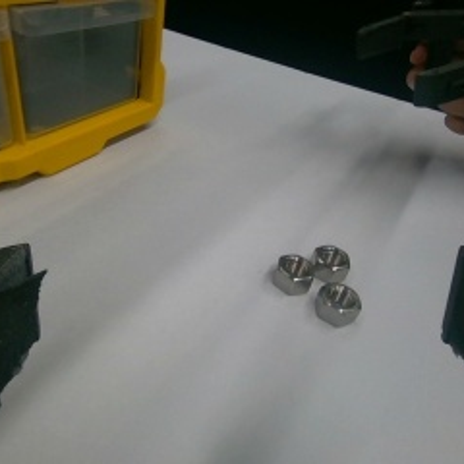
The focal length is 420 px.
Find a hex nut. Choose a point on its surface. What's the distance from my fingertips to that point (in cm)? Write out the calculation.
Where the fingertips would meet: pixel (238, 259), depth: about 11.4 cm
Hex nut: pixel (331, 261), depth: about 24.6 cm
Ahead = object depth - fingertip depth = 24.6 - 11.4 = 13.2 cm
Right of the fingertips: about 6.6 cm
Down from the fingertips: about 1.0 cm
Straight-line distance = sqrt(ahead^2 + right^2 + down^2) = sqrt(13.2^2 + 6.6^2 + 1.0^2) = 14.8 cm
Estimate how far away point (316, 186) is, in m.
0.336
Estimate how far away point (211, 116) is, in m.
0.409
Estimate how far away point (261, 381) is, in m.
0.194
